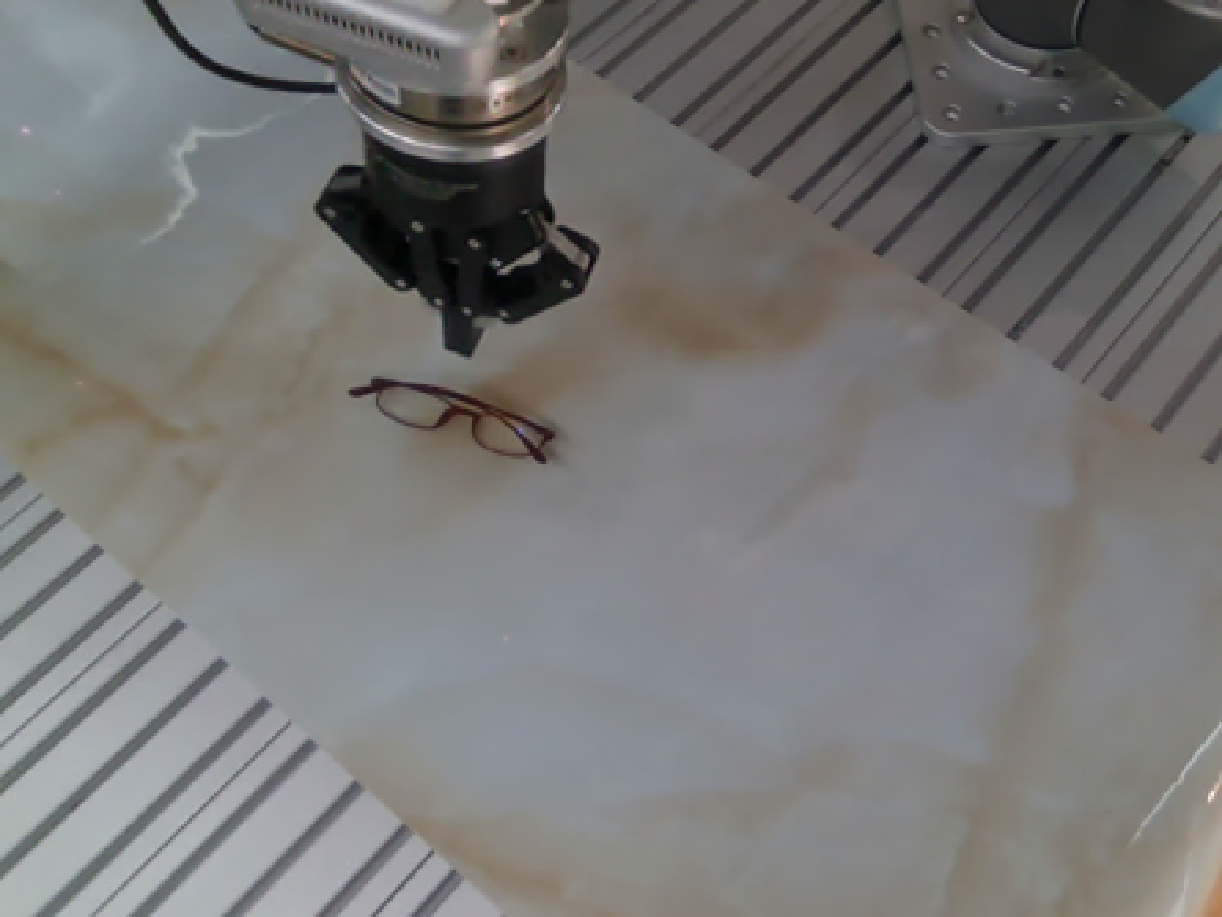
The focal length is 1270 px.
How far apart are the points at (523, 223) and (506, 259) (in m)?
0.029
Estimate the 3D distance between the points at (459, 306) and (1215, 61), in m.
0.542
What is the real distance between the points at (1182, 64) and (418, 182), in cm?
57.6
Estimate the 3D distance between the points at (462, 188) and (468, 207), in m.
0.011
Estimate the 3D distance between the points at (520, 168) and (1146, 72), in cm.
54.7
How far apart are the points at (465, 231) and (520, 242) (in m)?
0.024
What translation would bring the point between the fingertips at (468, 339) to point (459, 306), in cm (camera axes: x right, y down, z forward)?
0.3, -1.4, -2.8
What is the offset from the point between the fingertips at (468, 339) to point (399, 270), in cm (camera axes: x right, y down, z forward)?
-1.9, -2.9, -5.4
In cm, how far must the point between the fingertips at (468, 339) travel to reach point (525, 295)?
7.7
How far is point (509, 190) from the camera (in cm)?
52.4
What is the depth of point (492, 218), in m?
0.531
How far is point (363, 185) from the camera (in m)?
0.569
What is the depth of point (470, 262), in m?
0.574
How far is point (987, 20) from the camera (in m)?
1.005
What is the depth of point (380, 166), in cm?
51.4
